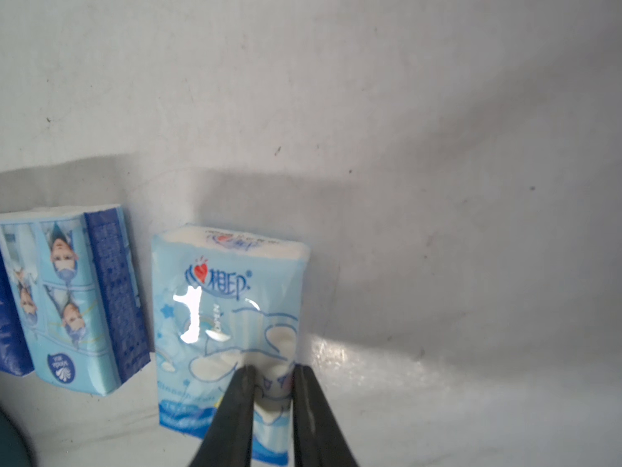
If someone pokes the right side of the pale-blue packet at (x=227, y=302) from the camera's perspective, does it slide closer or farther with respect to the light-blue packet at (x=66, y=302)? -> closer
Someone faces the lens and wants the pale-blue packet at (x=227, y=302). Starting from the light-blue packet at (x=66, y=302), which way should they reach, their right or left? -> left
